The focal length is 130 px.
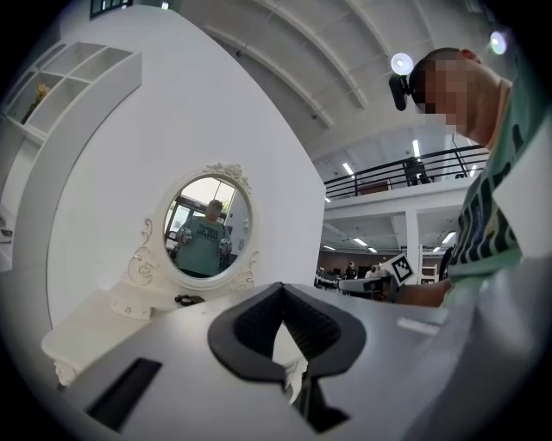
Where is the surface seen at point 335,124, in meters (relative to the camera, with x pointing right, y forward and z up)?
(2.290, 4.276, 3.818)

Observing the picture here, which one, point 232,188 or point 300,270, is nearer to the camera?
point 232,188

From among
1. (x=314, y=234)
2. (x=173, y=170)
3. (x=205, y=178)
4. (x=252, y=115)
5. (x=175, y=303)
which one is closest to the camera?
(x=175, y=303)

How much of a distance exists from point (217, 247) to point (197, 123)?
758 millimetres

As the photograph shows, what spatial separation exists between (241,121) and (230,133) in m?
0.160

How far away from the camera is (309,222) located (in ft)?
3.944

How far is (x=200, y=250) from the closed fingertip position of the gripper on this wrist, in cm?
67.4

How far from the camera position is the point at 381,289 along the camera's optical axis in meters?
0.226

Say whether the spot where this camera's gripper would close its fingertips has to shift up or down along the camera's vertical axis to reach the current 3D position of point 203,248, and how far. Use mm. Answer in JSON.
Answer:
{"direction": "down", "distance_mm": 102}

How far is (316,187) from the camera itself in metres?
1.341

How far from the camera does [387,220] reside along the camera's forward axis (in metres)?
2.826

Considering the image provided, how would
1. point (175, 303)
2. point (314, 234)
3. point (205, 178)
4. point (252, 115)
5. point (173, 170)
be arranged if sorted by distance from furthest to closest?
1. point (314, 234)
2. point (252, 115)
3. point (205, 178)
4. point (173, 170)
5. point (175, 303)

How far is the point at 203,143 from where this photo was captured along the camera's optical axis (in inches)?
24.88

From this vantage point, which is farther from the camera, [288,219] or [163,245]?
[288,219]

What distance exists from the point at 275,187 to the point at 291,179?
21.8 centimetres

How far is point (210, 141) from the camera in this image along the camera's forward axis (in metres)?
0.658

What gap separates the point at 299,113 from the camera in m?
4.094

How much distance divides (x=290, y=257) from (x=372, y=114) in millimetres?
5461

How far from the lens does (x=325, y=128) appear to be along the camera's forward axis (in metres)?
4.411

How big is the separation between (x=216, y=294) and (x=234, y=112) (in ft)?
3.925

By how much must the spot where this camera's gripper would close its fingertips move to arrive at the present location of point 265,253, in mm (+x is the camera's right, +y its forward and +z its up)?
(-90, 731, -172)

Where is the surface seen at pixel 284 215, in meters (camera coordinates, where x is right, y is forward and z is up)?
(0.049, 0.987, 0.030)

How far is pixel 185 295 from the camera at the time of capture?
0.483 meters

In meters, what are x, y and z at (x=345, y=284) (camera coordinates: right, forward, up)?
(0.162, 0.273, -0.157)

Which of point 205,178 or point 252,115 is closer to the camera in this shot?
point 205,178

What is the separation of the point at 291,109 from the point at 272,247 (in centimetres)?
539.2

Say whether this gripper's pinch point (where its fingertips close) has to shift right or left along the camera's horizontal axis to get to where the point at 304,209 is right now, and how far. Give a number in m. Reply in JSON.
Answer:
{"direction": "right", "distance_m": 0.231}
